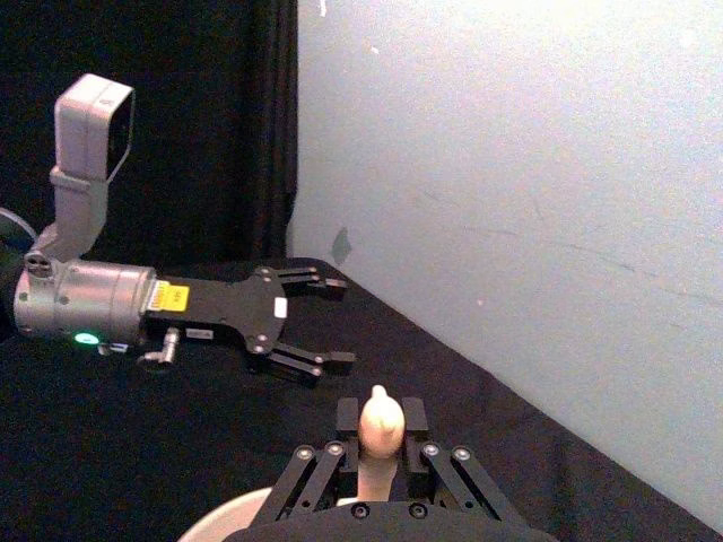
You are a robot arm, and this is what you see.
pixel <116, 288> distance to camera: 29.7 centimetres
pixel <662, 234> distance to camera: 36.4 centimetres
pixel <571, 306> distance to camera: 43.9 centimetres
pixel <242, 213> distance to camera: 95.6 centimetres
pixel <165, 481> distance to camera: 33.2 centimetres
pixel <259, 134> distance to camera: 89.1 centimetres
depth of pixel <540, 331>: 47.2 centimetres
distance pixel <165, 481> to pixel <540, 331>: 37.9 centimetres
